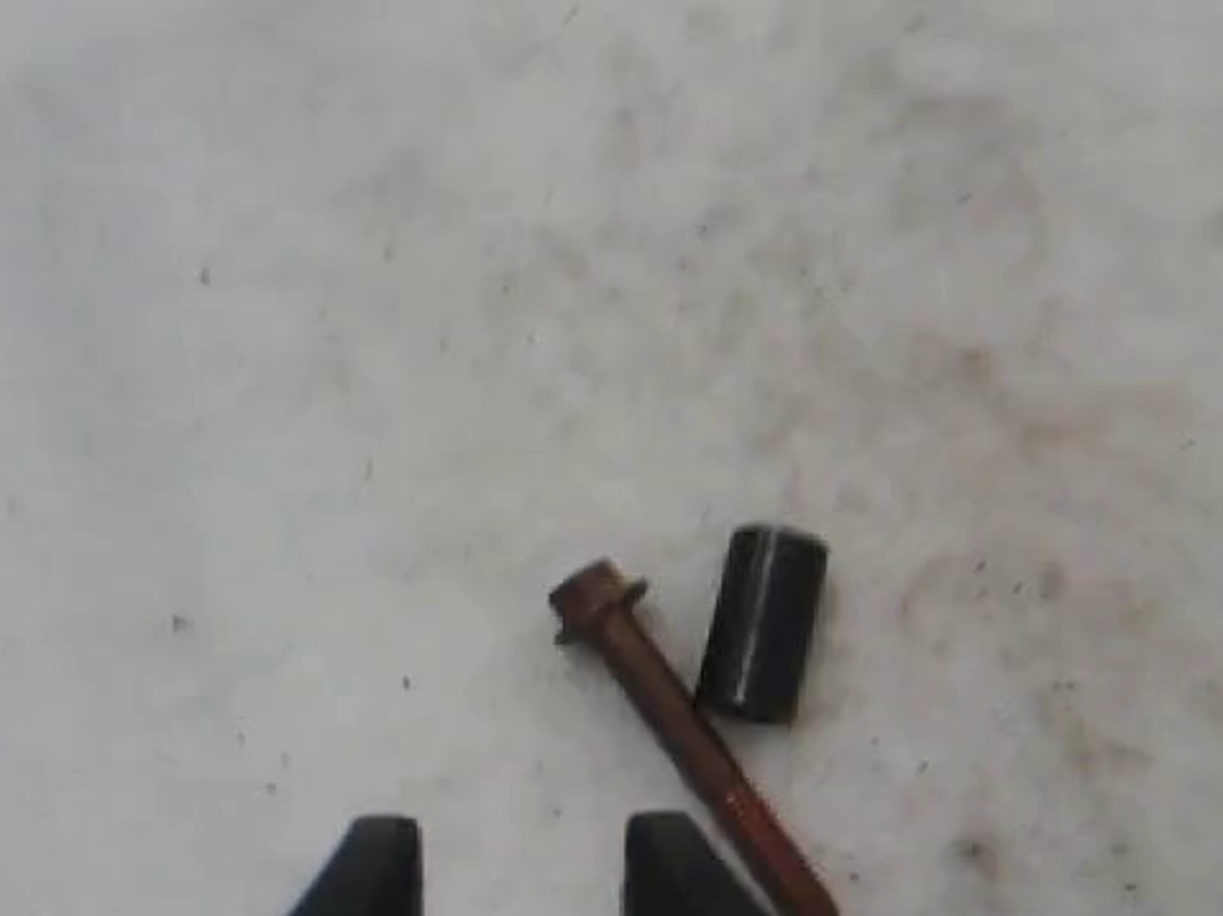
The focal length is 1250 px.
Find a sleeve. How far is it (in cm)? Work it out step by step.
Position in the image: (761, 625)
Endpoints: (741, 721), (785, 529)
Span in pixels = sqrt((785 - 741)**2 + (721 - 529)**2) = 197 px
Actual span ~ 3.5 cm
Depth = focal length * actual span / span in pixels = 1250 * 3.5 / 197 = 22.2 cm
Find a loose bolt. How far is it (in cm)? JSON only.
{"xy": [692, 750], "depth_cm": 22.0}
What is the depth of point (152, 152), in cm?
28.1
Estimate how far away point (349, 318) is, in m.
0.263
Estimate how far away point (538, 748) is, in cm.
23.3
